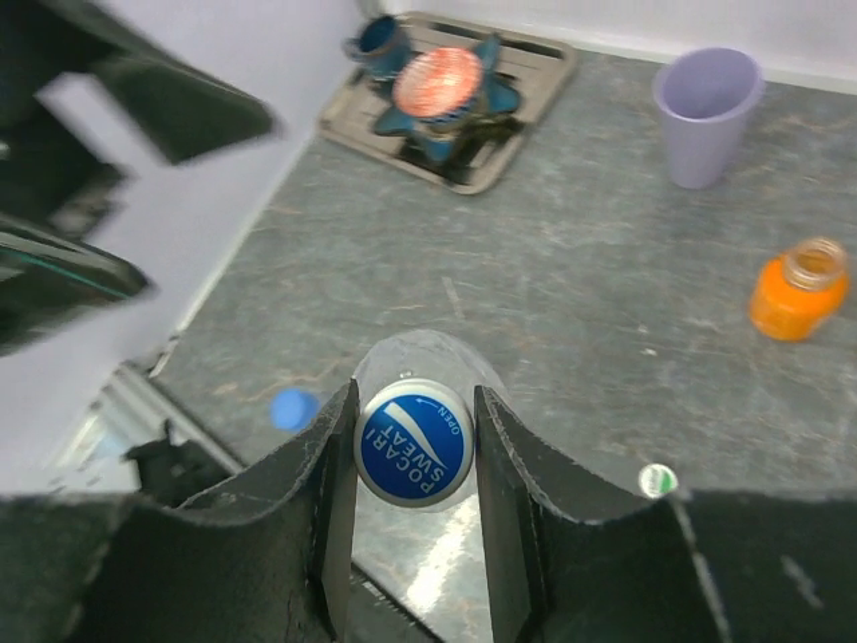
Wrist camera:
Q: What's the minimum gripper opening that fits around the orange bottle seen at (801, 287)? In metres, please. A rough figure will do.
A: About 0.06 m.
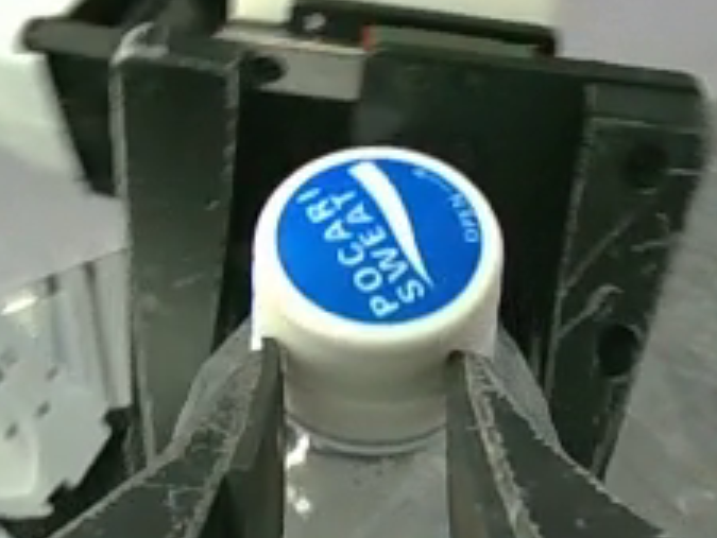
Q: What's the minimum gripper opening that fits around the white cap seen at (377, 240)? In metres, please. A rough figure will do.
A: About 0.03 m.
